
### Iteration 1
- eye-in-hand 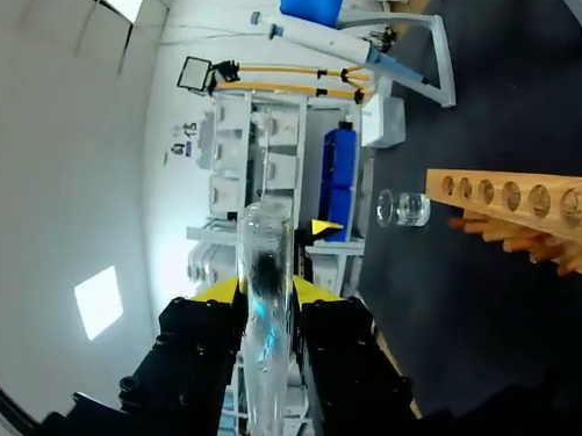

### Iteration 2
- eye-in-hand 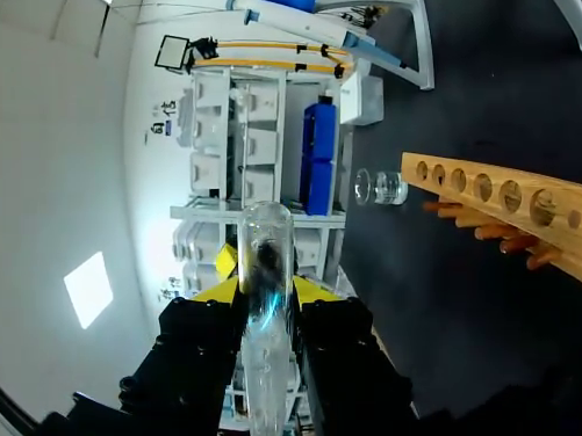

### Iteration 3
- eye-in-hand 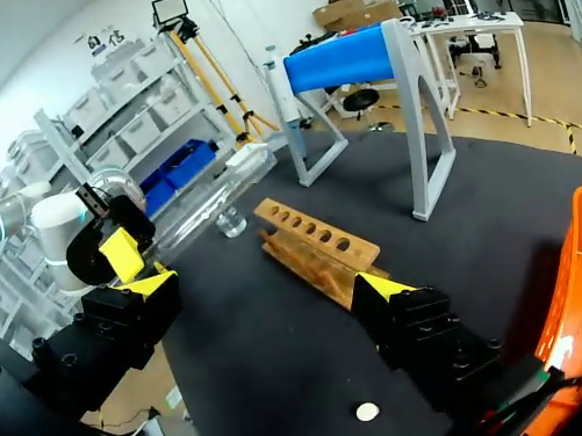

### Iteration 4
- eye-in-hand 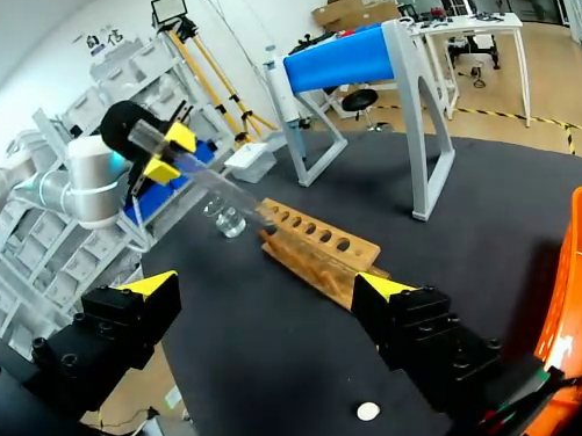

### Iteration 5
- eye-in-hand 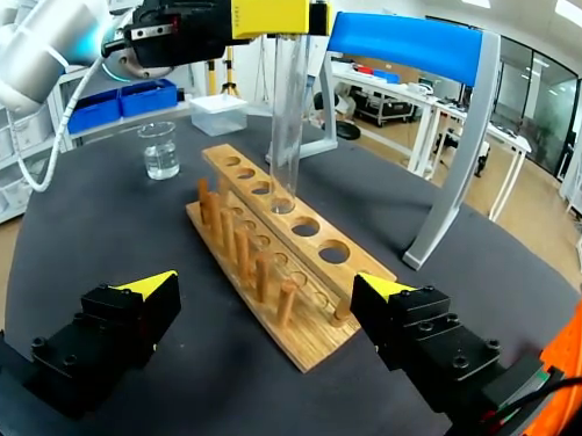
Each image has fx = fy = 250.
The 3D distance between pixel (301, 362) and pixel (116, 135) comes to 2.2 ft.
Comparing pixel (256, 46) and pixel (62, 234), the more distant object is pixel (256, 46).
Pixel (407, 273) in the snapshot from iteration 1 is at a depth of 1.5 ft.
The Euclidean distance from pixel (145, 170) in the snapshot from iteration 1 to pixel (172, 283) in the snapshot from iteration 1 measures 4.5 ft.
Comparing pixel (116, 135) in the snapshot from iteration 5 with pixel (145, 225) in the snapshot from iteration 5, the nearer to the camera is pixel (145, 225) in the snapshot from iteration 5.
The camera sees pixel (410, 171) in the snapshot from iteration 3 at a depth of 1.4 ft.
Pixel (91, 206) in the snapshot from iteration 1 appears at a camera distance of 5.3 ft.
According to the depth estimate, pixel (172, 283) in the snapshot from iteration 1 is 8.6 ft from the camera.
